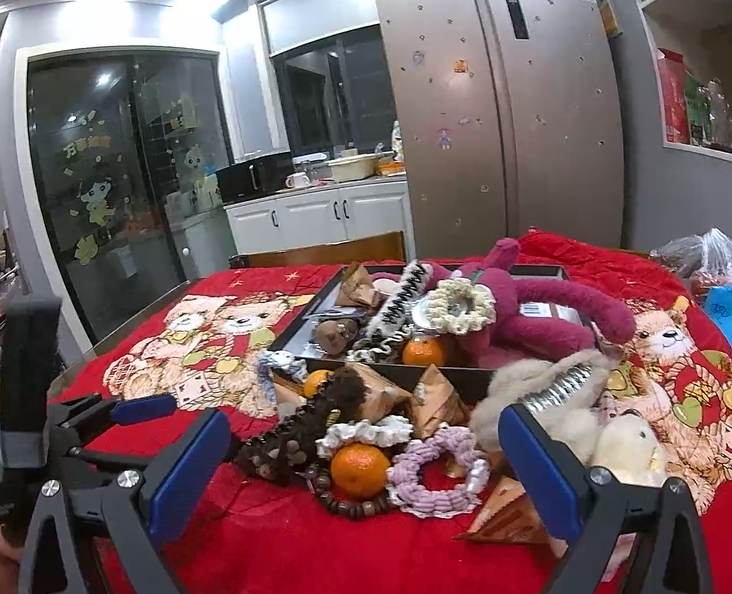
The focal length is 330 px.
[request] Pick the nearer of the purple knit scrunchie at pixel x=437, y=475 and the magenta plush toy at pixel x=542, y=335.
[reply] The purple knit scrunchie is closer.
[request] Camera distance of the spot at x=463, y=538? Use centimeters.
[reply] I'd estimate 14.6 centimeters.
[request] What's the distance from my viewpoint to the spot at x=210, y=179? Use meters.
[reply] It's 2.064 meters away.
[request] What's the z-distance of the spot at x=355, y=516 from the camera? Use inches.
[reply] Somewhere near 6.8 inches.
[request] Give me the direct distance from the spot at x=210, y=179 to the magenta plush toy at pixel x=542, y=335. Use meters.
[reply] Straight line: 2.397 meters.
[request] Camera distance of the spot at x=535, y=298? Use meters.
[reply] It's 0.299 meters away.
